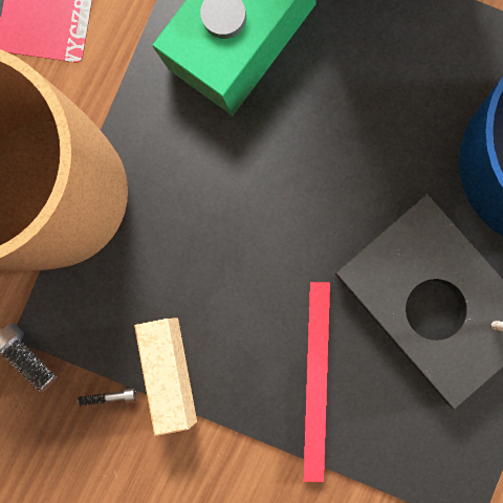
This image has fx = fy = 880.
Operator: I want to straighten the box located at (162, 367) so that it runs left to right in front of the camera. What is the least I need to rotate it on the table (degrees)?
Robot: 79
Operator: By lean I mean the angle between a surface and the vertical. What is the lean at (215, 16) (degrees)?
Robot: 90
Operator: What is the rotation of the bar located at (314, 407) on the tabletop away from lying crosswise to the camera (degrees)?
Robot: 88
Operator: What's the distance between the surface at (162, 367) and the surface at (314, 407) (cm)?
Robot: 7.9
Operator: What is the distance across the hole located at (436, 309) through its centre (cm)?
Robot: 3.0
